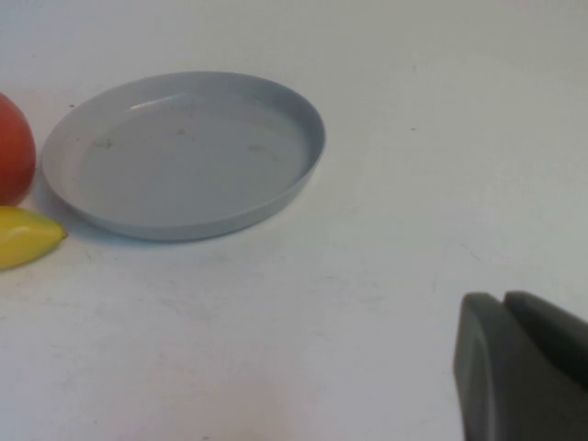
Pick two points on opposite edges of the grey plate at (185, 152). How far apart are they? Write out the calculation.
Physical size ≈ 18.1 cm
Edges: (43, 172), (324, 141)
Apparent size = √((324 - 43)² + (172 - 141)²) = 283 px
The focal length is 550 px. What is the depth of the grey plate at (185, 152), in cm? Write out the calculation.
Depth = focal length × physical size / apparent size = 550 × 18.1 / 283 = 35.2 cm
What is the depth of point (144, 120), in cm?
41.3
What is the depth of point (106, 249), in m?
0.315
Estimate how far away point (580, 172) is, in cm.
36.7
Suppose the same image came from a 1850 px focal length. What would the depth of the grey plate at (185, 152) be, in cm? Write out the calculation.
Depth = focal length × physical size / apparent size = 1850 × 18.1 / 283 = 118.3 cm
